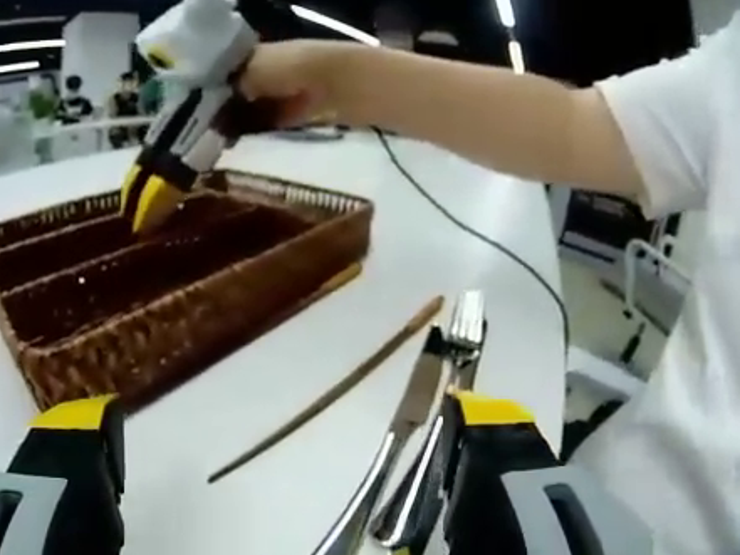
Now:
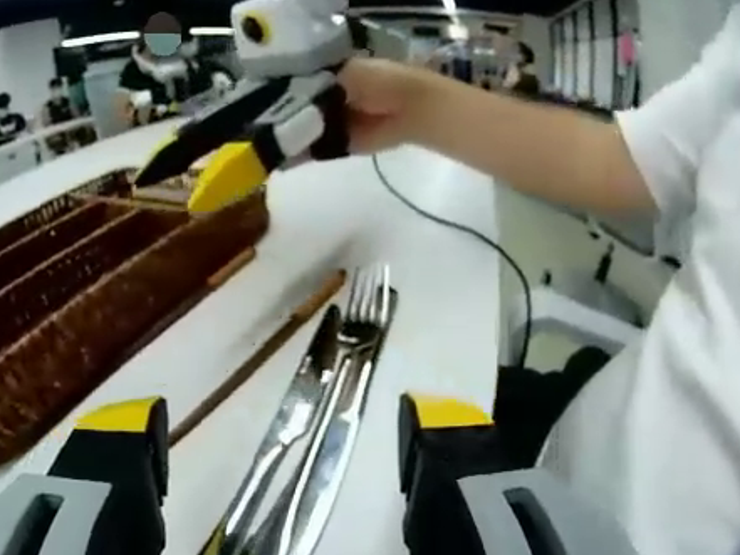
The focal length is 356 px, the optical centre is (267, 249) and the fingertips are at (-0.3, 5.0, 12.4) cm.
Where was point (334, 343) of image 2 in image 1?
[439, 357]
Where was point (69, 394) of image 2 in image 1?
[183, 365]
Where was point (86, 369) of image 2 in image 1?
[210, 342]
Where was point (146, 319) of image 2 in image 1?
[269, 308]
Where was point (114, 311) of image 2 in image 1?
[249, 293]
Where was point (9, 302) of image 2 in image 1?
[123, 264]
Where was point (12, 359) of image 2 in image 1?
[150, 316]
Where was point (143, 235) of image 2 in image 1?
[262, 232]
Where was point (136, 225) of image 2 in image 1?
[254, 222]
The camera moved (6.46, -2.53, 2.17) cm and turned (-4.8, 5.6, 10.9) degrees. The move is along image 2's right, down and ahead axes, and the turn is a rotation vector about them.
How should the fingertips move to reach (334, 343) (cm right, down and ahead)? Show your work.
In image 1: (439, 357)
Lens distortion: too large to triangulate
Depth ≈ 20.6 cm
Right of the camera ≈ 4.0 cm
Down from the camera ≈ 5.7 cm
Offset = (right, down, depth) − fingertips = (4.0, 5.7, 20.6) − (-0.3, 5.0, 12.4) = (4.3, 0.7, 8.2) cm
Between the fingers? no
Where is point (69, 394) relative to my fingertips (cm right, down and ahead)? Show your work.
In image 1: (183, 365)
Lens distortion: too large to triangulate
Depth ≈ 17.7 cm
Right of the camera ≈ -11.9 cm
Down from the camera ≈ 8.8 cm
Offset = (right, down, depth) − fingertips = (-11.9, 8.8, 17.7) − (-0.3, 5.0, 12.4) = (-11.6, 3.8, 5.3) cm
Between the fingers? no
